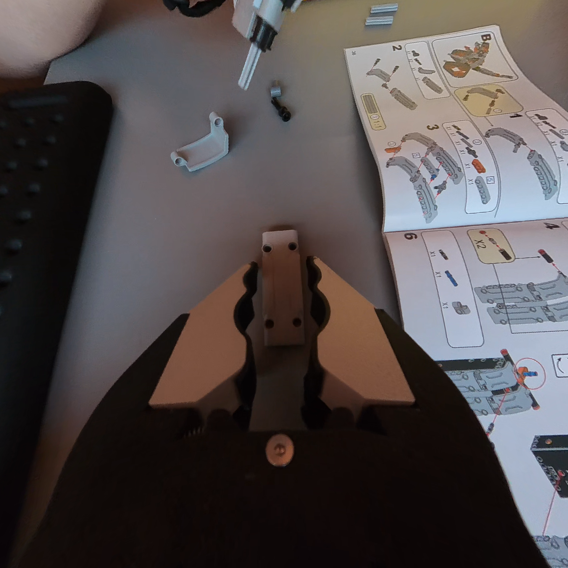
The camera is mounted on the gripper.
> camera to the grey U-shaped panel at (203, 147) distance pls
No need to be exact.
approx. 19 cm
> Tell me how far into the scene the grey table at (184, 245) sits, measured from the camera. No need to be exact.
approx. 17 cm
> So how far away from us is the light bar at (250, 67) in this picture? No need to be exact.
approx. 10 cm
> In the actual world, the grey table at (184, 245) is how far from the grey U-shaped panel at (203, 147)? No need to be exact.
approx. 8 cm
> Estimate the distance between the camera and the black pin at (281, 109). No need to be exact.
approx. 19 cm
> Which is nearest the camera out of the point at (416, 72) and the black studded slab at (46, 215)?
the black studded slab at (46, 215)
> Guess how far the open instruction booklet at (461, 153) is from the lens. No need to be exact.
approx. 15 cm
